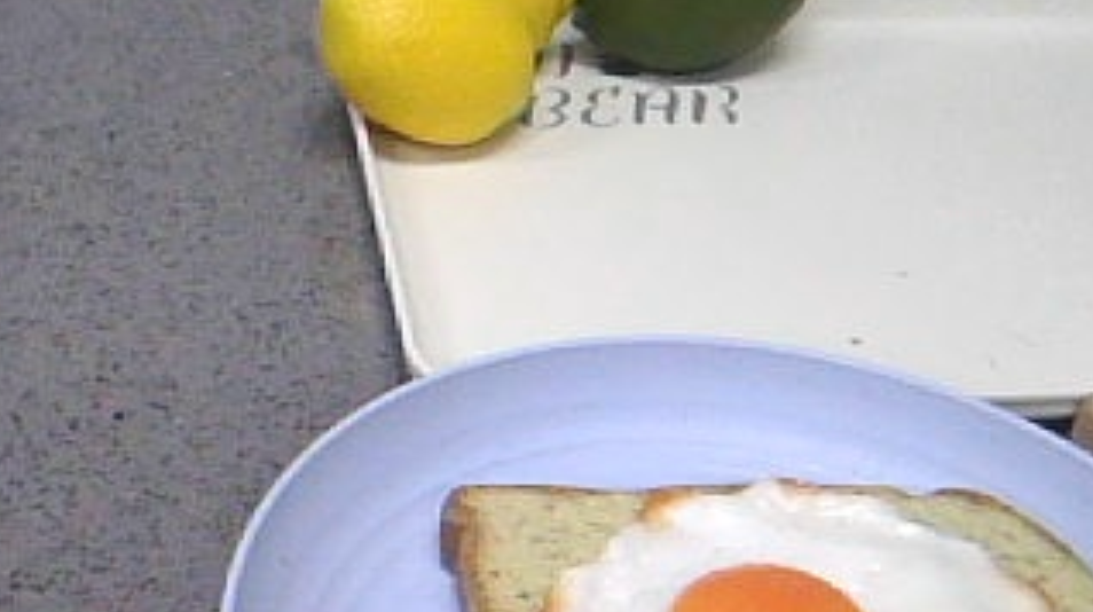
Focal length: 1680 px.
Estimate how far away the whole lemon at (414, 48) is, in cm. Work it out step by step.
Actual size ≈ 6.9 cm
Edges: (321, 48), (534, 48)
Size in pixels = 534 - 321 = 213 px
Depth = focal length × actual size / size in pixels = 1680 × 6.9 / 213 = 54.4 cm
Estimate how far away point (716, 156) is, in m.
0.572
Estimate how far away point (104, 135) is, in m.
0.572
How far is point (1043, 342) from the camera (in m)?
0.492
